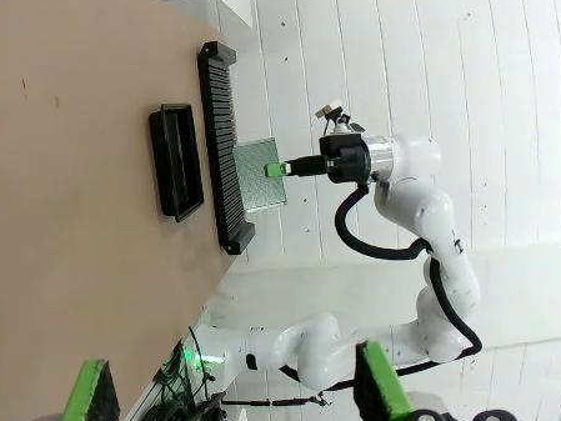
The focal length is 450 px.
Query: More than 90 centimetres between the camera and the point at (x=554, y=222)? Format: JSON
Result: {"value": true}
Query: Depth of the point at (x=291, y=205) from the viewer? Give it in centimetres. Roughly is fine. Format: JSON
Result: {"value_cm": 218}
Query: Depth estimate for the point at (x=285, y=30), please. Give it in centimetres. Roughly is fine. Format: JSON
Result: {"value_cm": 199}
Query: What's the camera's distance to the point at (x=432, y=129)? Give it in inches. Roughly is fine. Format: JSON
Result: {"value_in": 78}
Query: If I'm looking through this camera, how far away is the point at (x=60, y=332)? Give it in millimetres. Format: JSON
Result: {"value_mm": 415}
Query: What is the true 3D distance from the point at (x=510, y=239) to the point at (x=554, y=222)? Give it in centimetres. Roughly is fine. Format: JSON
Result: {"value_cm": 25}
